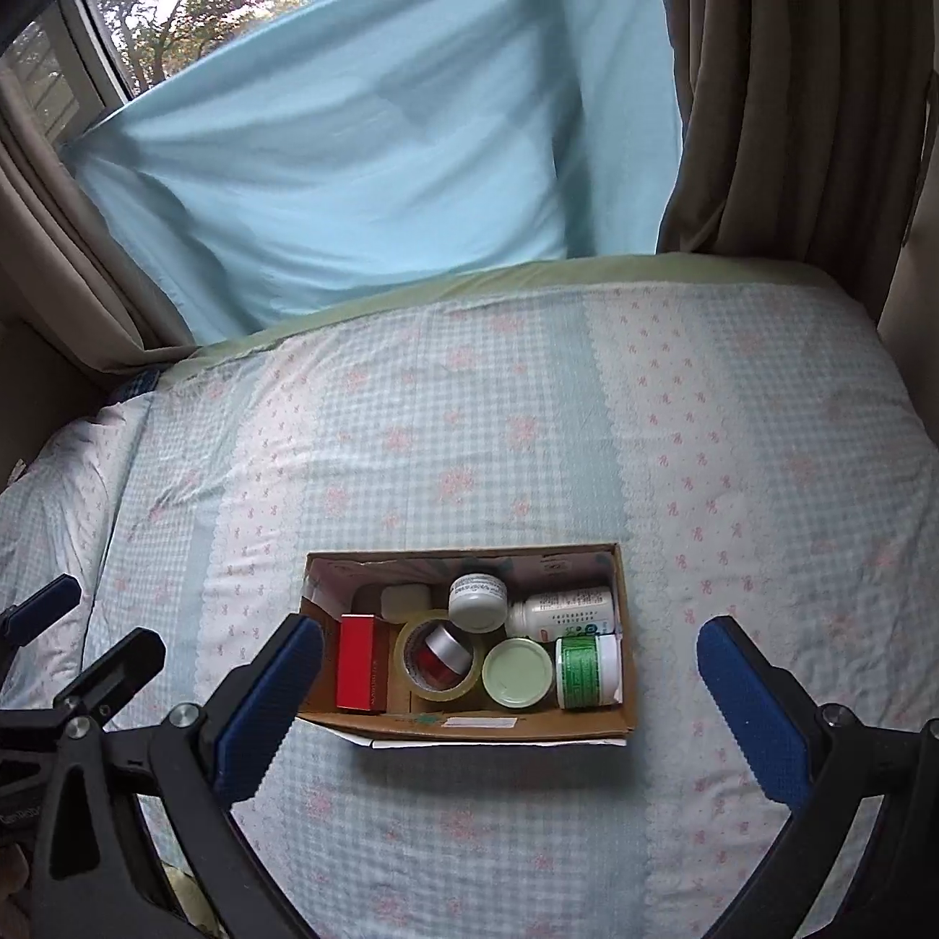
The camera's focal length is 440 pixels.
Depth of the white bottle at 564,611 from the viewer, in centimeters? Around 41.2 centimeters.
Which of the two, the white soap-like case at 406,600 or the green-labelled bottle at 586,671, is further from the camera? Looks like the white soap-like case.
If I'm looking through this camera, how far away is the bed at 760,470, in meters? About 0.478 meters.
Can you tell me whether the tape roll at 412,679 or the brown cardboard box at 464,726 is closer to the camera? The nearer one is the brown cardboard box.
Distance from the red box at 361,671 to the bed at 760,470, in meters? I get 0.514 meters.
